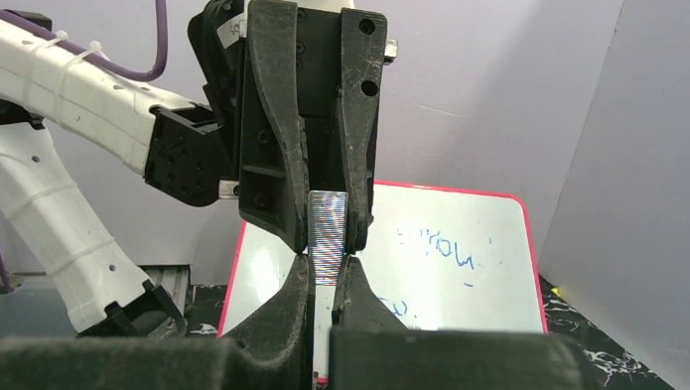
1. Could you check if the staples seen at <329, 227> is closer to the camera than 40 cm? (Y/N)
Y
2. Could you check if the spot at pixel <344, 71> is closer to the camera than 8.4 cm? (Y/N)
N
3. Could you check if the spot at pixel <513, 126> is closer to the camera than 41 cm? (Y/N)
N
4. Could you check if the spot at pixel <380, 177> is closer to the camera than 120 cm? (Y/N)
Y
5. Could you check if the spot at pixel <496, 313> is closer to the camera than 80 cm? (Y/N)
Y
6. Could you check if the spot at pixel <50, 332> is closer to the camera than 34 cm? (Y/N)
N
